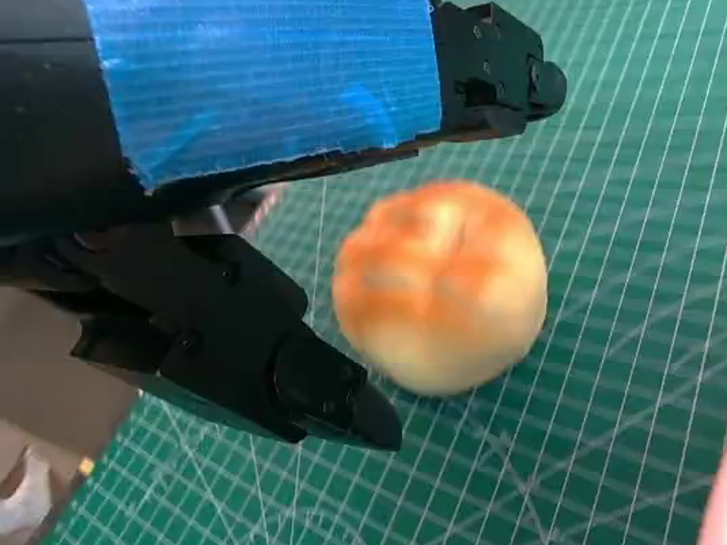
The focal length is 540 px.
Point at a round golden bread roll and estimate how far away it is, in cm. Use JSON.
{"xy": [439, 283], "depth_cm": 16.3}
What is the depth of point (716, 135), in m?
0.209
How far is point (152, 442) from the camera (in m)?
0.227
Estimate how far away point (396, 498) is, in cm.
17.4
